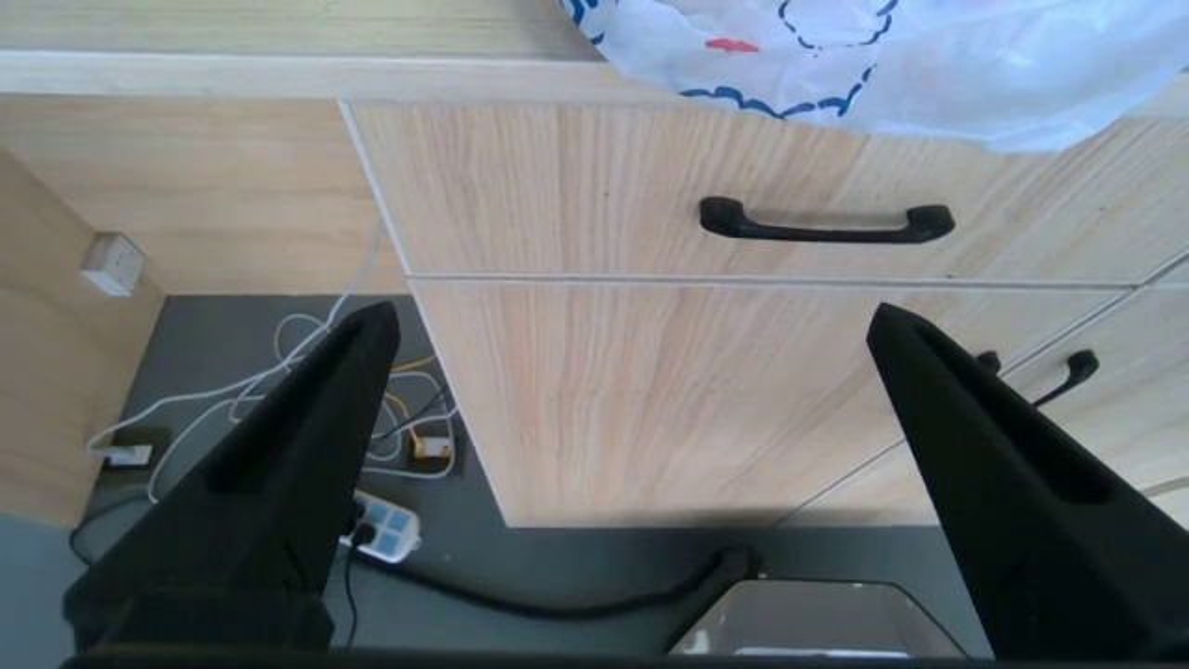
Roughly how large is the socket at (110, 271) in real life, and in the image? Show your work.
Actual size ≈ 9.3 cm
Endpoints: (102, 290), (126, 238)
Size in the image = sqrt((126 - 102)^2 + (290 - 238)^2) = 57 px
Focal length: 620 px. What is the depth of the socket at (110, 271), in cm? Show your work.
Distance = focal length * actual size / size in the image = 620 * 9.3 / 57 = 101.2 cm
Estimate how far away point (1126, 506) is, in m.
0.079
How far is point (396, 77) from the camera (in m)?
0.234
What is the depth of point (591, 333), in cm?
42.6
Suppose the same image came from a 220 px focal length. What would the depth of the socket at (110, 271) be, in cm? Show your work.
Distance = focal length * actual size / size in the image = 220 * 9.3 / 57 = 35.9 cm
